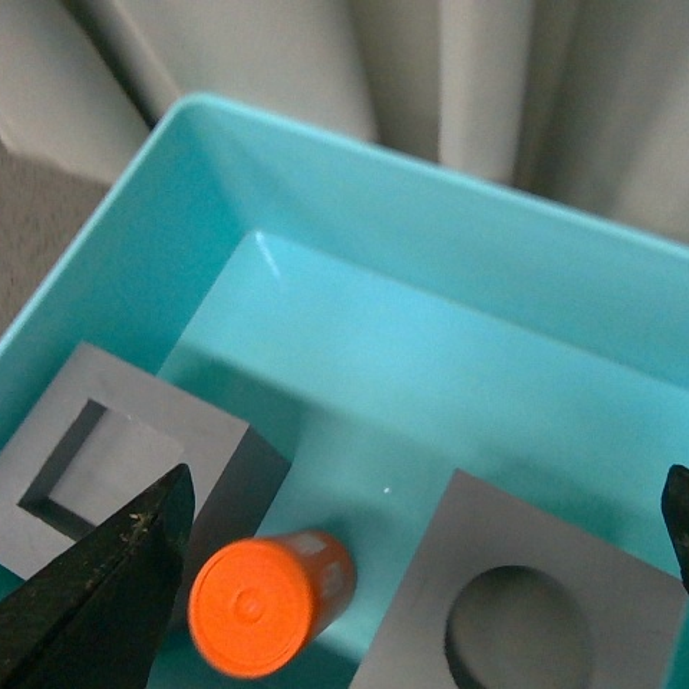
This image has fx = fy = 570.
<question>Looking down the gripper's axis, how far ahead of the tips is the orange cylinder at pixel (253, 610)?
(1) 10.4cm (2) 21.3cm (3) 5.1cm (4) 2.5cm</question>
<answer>3</answer>
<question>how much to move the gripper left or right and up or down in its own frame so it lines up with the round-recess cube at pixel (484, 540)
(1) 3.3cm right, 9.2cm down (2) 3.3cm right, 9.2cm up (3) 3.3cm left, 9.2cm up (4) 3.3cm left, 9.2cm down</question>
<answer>1</answer>
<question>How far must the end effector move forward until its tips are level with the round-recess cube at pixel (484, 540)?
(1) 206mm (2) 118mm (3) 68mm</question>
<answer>3</answer>
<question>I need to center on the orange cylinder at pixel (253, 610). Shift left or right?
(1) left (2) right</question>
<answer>1</answer>
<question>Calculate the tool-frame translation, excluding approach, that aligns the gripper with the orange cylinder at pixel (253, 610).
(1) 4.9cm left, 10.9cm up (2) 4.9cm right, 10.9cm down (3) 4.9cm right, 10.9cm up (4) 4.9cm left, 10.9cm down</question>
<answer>4</answer>
